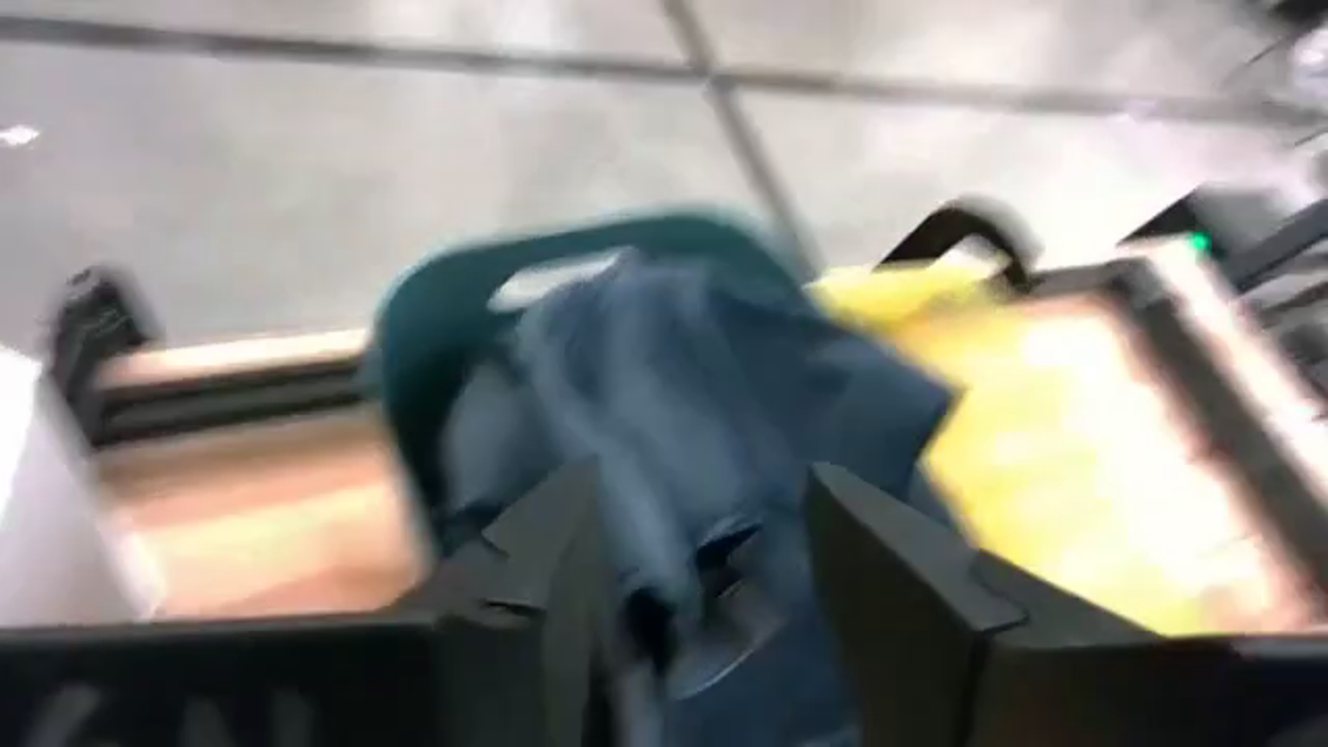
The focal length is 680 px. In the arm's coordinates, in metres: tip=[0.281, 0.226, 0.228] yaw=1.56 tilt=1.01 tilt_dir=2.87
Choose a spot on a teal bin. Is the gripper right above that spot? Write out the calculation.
Teal bin: at (436, 328)
Where the gripper would land: (492, 711)
Error right in the picture ≈ -0.054 m
Error up in the picture ≈ 0.109 m
Picture right, in the arm's axes = (cos(yaw), sin(yaw)) = (cos(1.56), sin(1.56)) = (0.011, 1.000)
Picture up, in the arm's axes = (-sin(yaw), cos(yaw)) = (-1.000, 0.011)
Move = error right × picture right + error up × picture up = -0.054 × (0.011, 1.000) + 0.109 × (-1.000, 0.011) = (-0.110, -0.053) m
New position = tip + move = (0.281, 0.226) + (-0.110, -0.053) = (0.171, 0.173) m
Length of the move = √((-0.110)² + (-0.053)²) = 0.122 m
Lined up (within 0.02 m)? 0.122 ≥ 0.02, so no
